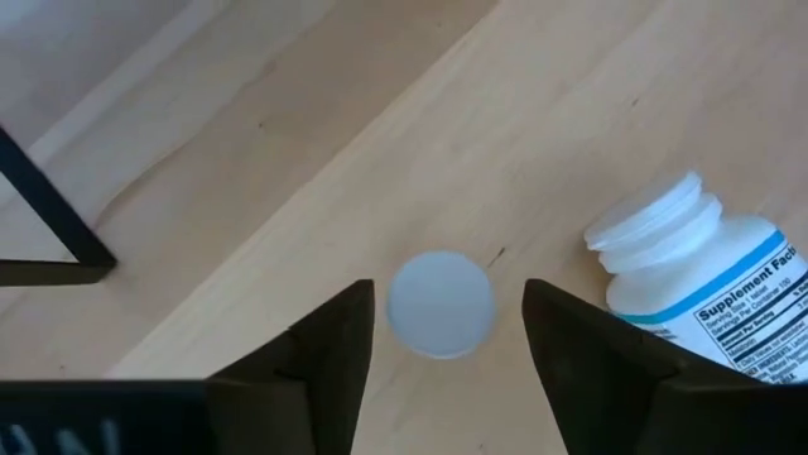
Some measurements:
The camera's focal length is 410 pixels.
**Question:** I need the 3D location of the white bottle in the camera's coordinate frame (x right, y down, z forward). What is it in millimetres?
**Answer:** 87, 16, 117

